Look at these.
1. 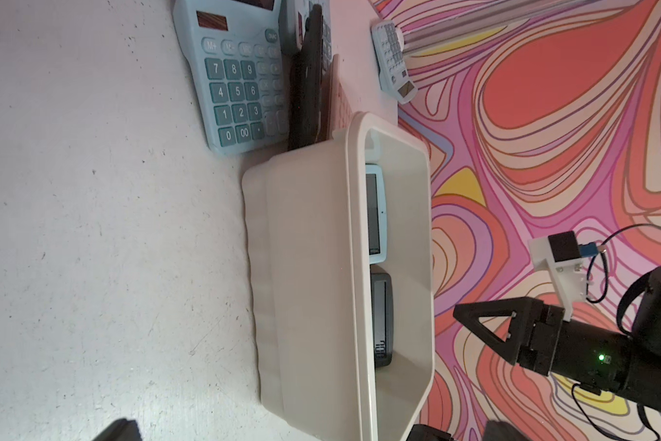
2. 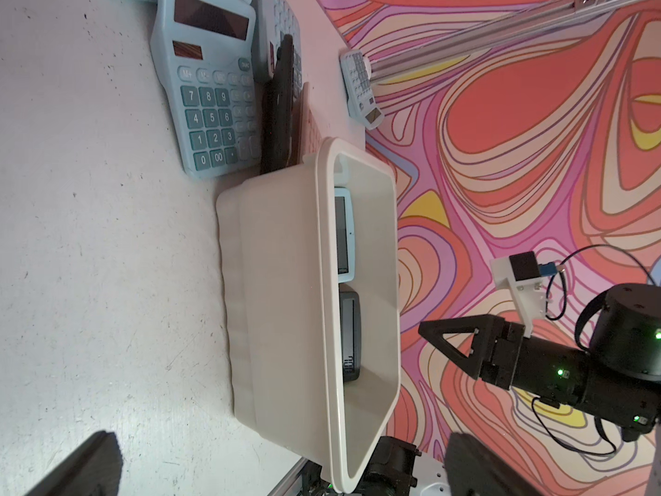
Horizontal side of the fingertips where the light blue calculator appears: left
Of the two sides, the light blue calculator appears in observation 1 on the left.
